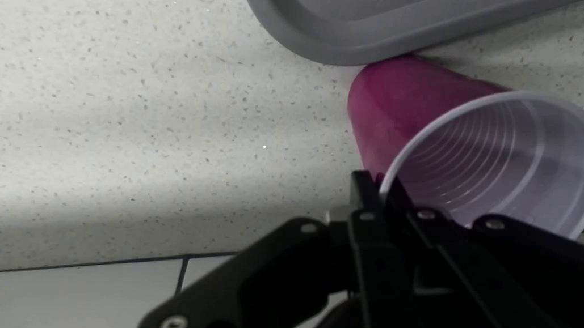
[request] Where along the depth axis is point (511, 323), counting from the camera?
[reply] Its depth is about 0.077 m.
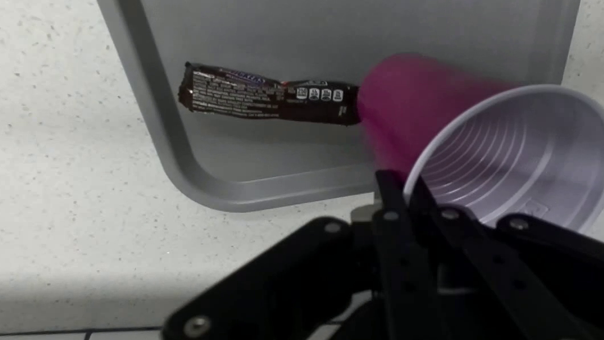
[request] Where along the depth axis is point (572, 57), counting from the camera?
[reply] Its depth is about 0.308 m.
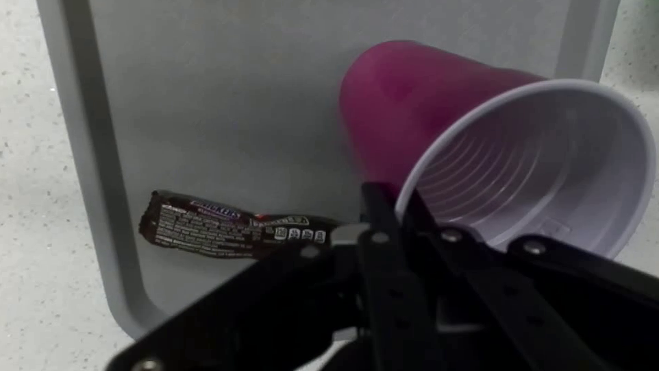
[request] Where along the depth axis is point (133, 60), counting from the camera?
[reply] Its depth is about 0.260 m.
